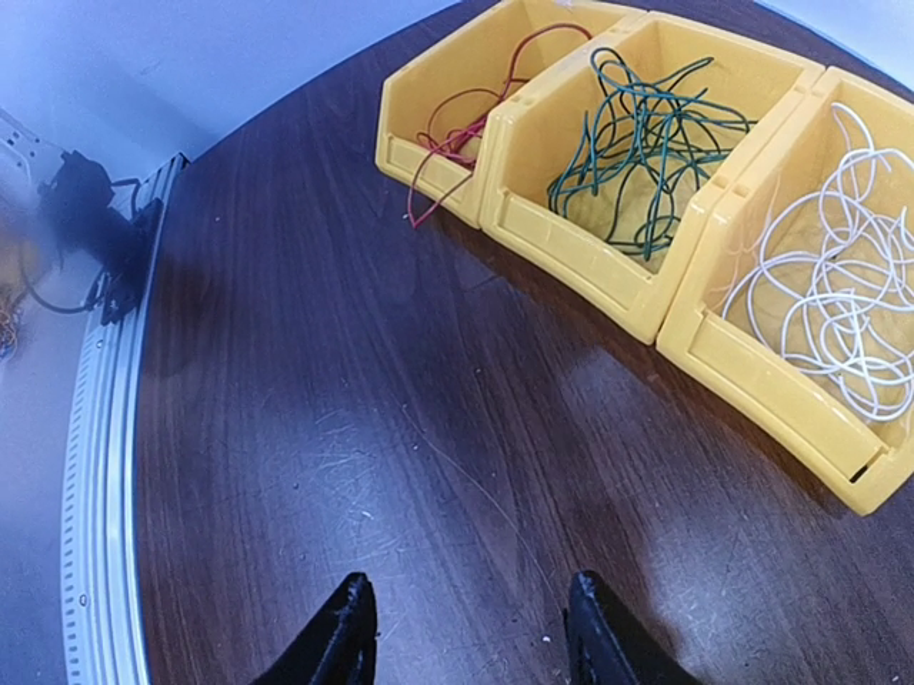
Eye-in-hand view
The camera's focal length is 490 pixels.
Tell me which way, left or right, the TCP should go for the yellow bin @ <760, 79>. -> That's right.
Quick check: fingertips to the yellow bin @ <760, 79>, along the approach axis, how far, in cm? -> Roughly 19.3 centimetres ahead of the tips.
